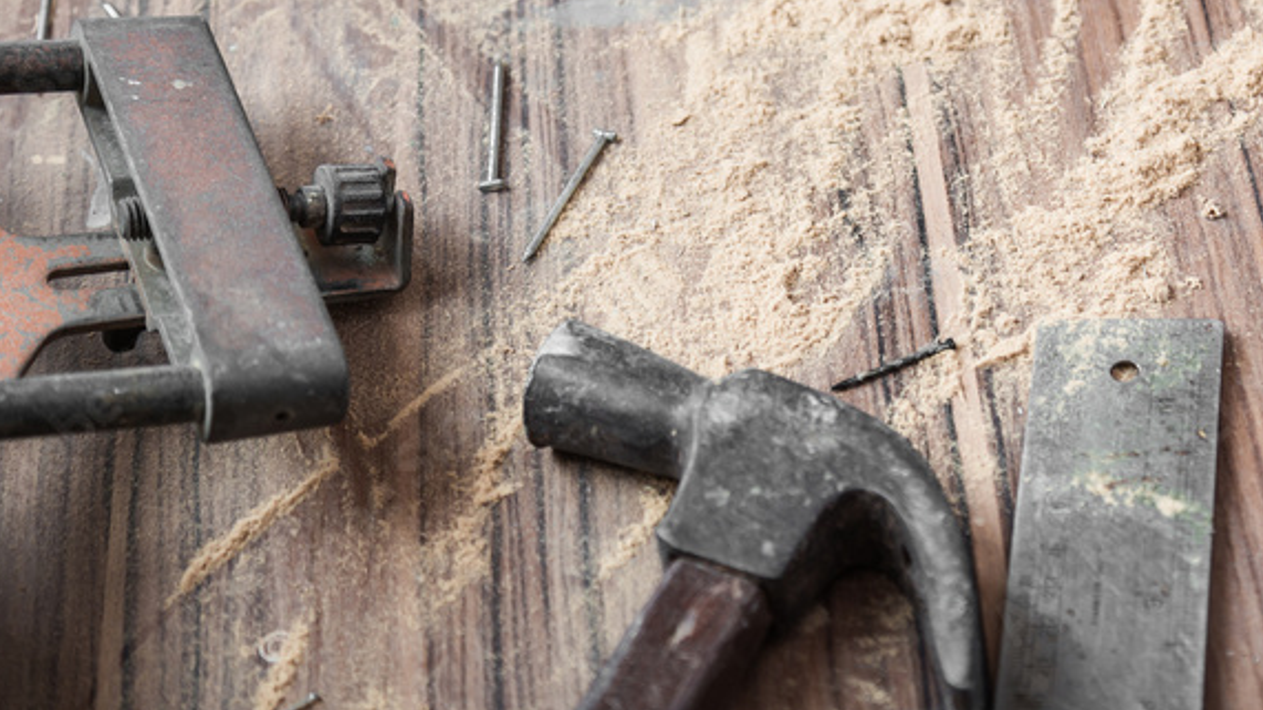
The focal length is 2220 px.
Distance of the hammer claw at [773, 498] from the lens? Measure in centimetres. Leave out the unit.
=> 46.4
